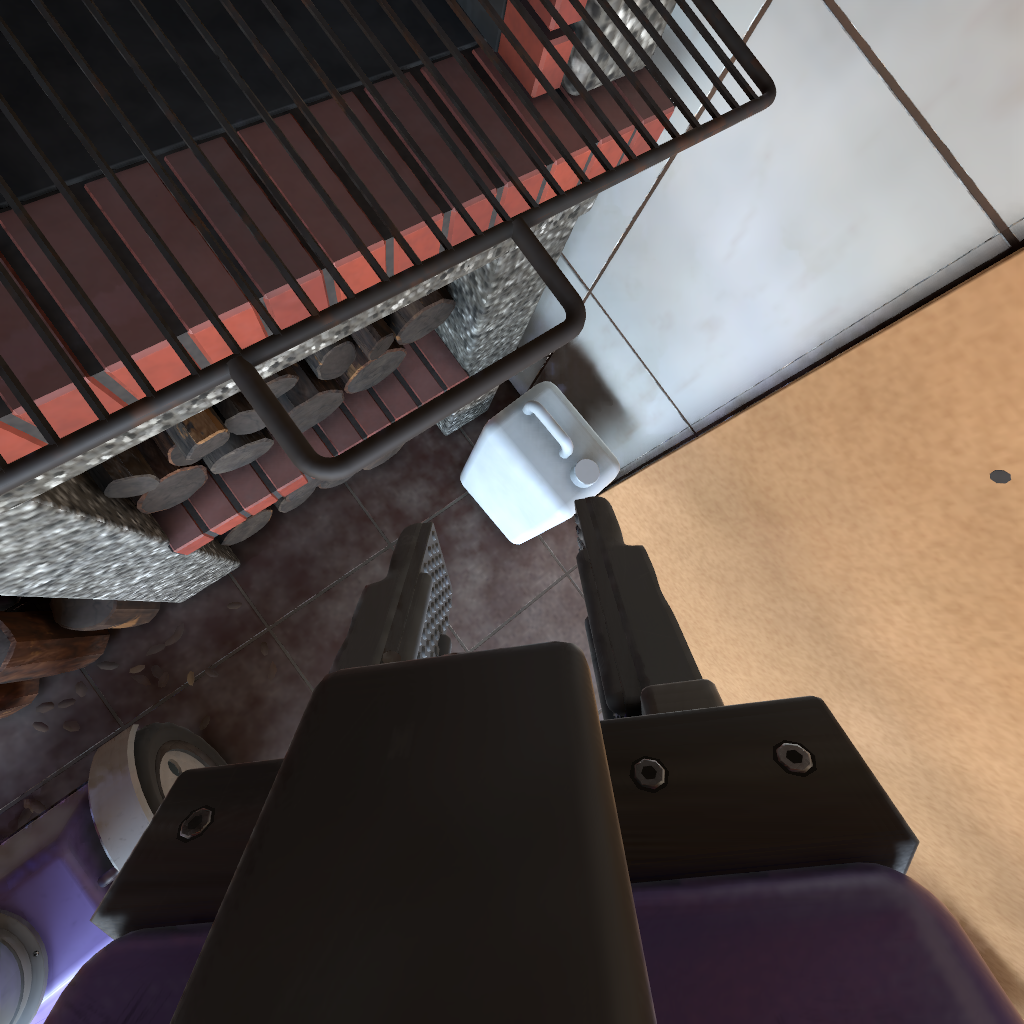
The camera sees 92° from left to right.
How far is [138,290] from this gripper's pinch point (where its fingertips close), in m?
0.184

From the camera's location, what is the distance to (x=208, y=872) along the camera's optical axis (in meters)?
0.061

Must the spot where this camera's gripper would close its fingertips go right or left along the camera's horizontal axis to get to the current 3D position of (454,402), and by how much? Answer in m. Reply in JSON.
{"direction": "left", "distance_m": 0.025}

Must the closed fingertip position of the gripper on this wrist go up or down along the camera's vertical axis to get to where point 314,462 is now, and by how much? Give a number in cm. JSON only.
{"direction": "up", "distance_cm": 3.1}

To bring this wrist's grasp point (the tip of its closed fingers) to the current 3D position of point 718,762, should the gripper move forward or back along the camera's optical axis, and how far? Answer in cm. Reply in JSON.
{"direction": "back", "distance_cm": 9.6}

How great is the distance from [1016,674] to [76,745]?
5.343 feet

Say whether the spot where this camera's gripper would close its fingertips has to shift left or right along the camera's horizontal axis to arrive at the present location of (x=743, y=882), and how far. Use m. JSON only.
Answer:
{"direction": "right", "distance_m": 0.025}

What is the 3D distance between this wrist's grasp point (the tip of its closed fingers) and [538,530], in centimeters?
92.0

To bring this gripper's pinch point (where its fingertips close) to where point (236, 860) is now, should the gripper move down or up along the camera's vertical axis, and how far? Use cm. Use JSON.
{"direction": "down", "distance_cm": 3.2}

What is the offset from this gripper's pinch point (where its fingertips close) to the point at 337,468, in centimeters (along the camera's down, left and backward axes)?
(-2.9, 7.1, -4.3)

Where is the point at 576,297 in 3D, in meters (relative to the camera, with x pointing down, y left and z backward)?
(-0.106, -0.032, -0.244)

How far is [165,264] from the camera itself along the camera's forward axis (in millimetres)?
371

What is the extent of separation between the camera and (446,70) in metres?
0.466

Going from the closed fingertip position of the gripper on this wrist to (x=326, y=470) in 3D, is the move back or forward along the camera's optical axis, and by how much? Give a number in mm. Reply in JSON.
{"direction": "forward", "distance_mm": 42}

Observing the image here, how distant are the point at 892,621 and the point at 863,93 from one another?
67.1 cm

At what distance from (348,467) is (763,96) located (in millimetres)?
344

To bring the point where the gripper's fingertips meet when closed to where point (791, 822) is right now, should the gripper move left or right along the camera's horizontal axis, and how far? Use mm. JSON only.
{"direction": "right", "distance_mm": 32}

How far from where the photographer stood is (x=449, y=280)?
0.602 metres

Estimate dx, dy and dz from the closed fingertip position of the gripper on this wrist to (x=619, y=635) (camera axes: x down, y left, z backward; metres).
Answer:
(0.013, -0.022, 0.061)

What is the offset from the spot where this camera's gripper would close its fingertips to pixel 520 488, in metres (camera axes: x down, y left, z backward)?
(-0.058, -0.017, -0.824)
